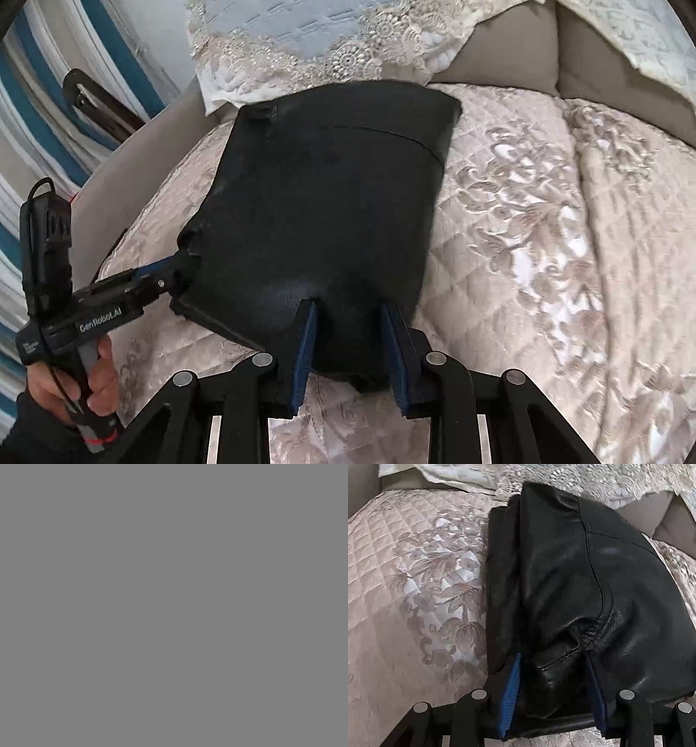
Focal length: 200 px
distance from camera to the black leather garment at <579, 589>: 13.7 cm
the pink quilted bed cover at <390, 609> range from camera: 13.3 cm
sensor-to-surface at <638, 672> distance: 11.4 cm
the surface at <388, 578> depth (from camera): 15.0 cm
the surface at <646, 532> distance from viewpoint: 37.7 cm
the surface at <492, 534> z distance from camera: 19.8 cm
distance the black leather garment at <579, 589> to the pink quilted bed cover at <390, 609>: 14.7 cm
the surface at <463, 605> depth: 15.0 cm
